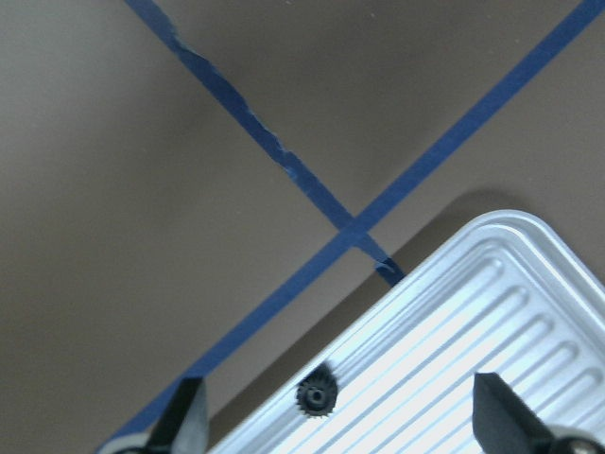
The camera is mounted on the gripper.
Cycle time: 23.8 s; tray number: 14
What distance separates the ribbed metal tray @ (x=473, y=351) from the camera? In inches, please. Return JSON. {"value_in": 8.9}
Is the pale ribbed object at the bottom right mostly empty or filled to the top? mostly empty
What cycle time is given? 23.8 s
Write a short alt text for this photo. A gripper hovers over a pale ribbed tray holding a small black gear, beside crossing blue tape lines.
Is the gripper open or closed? open
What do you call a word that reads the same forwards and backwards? a palindrome
